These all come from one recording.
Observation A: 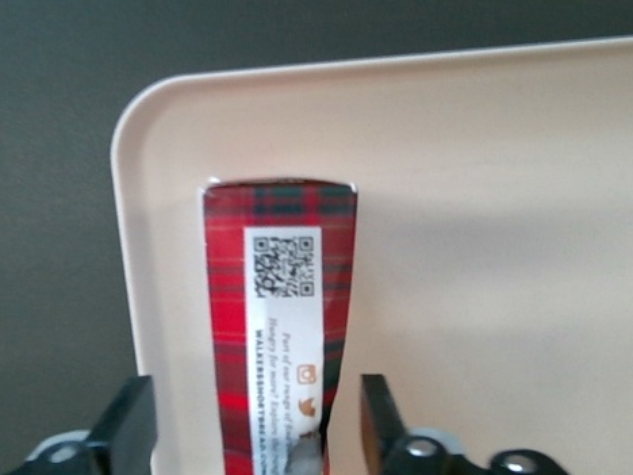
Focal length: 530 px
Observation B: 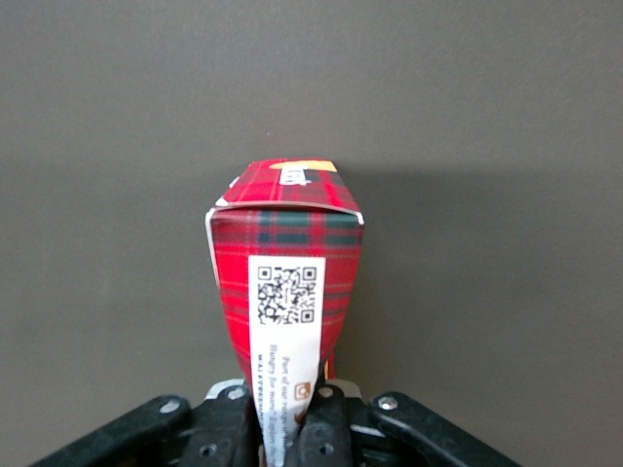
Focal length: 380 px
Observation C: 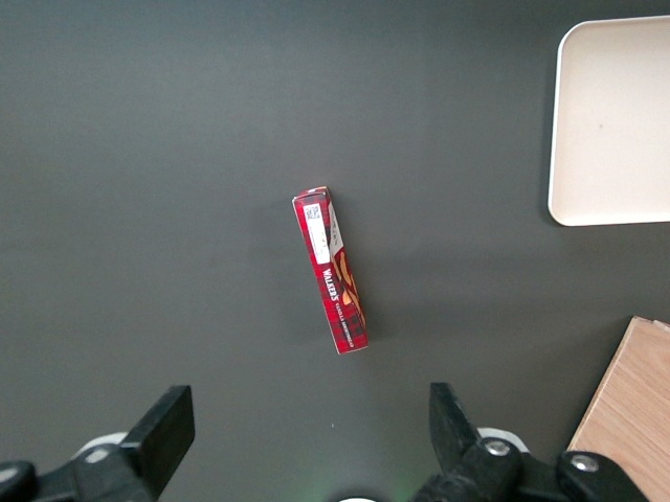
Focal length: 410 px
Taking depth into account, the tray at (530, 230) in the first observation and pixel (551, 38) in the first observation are 8.7 cm apart.
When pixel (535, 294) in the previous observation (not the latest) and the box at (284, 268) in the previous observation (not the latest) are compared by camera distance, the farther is pixel (535, 294) in the previous observation (not the latest).
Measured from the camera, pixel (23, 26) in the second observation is 17.8 cm away.
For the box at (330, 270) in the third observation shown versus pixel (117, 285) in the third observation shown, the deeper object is pixel (117, 285) in the third observation shown.
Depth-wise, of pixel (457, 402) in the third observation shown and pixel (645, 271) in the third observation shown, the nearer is pixel (457, 402) in the third observation shown.
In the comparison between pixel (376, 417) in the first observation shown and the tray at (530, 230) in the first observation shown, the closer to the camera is pixel (376, 417) in the first observation shown.
